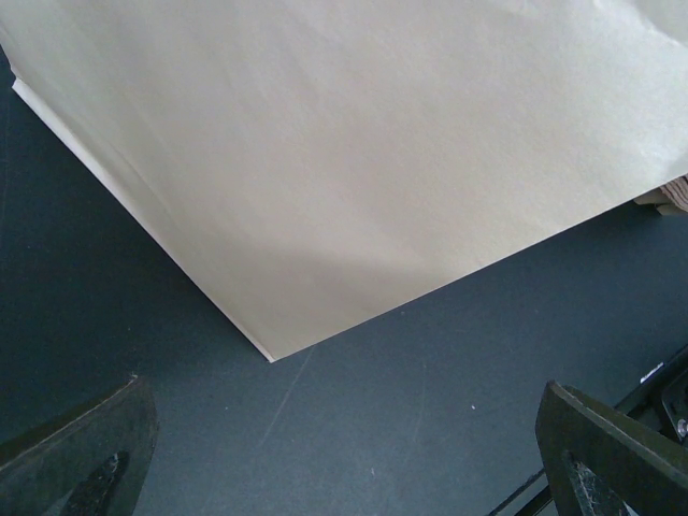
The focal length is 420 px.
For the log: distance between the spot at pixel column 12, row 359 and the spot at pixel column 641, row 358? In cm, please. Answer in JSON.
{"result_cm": 47.6}

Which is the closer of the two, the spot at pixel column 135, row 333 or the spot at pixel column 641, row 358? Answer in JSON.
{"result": "spot at pixel column 135, row 333"}

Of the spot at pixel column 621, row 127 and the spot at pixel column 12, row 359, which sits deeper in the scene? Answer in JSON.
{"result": "spot at pixel column 12, row 359"}

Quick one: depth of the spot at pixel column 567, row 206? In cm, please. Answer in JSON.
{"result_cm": 7.2}

